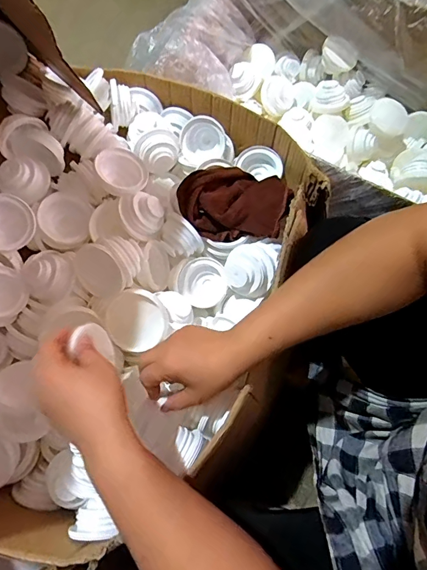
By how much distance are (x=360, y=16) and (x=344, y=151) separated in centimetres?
25.2

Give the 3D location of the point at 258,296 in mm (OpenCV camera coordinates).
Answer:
(62, 16, 526)

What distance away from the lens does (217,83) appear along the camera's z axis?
0.691 m

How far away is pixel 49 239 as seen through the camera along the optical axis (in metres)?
0.531

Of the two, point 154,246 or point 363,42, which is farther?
point 363,42

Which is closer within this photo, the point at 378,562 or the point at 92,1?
the point at 378,562

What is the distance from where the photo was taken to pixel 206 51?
2.236ft

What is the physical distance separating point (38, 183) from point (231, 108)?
1.009ft

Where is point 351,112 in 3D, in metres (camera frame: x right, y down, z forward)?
(0.294, -0.366, 0.817)

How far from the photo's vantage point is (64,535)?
425 mm

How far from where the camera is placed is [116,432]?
324 mm

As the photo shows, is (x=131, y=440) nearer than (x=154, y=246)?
Yes

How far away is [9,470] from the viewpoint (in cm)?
47.4

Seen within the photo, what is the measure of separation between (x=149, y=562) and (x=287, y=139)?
1.755ft

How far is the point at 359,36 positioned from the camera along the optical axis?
775 millimetres

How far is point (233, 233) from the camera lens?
0.559 m

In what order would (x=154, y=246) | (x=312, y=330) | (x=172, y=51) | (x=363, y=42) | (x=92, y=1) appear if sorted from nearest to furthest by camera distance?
(x=312, y=330), (x=154, y=246), (x=172, y=51), (x=363, y=42), (x=92, y=1)

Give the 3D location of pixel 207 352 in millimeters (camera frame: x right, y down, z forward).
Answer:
(-6, 69, 396)

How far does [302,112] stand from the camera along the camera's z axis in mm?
824

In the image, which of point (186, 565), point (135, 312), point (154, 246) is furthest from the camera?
point (154, 246)

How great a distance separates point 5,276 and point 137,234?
180 millimetres

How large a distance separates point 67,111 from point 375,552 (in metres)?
0.665

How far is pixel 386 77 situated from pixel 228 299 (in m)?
0.634
